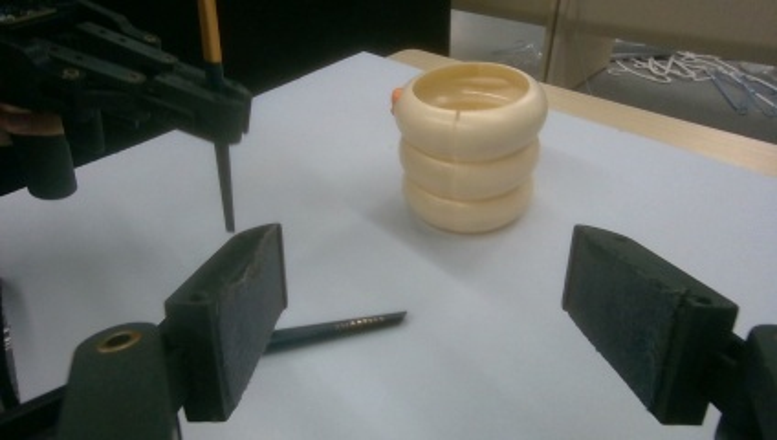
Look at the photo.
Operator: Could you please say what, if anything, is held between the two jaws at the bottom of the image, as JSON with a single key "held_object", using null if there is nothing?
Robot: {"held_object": null}
Operator: To pick up the object near (470,145), how wide is it across? No need to be exact.
Robot: Approximately 0.10 m.
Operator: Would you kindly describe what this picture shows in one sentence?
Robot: A robot's open gripper jaws are seen in the foreground over a white surface with a cream ringed container and a dark slender stick-like item, while another dark gripper at the upper left holds a thin brush-like or pen-like object upright.
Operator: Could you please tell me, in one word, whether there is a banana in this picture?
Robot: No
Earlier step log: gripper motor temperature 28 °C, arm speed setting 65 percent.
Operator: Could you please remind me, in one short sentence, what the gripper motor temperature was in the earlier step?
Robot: The gripper motor temperature was 28 °C.
Operator: Estimate the distance between the camera and the object near (470,145). No need to be exact.
Robot: Approximately 0.24 m.
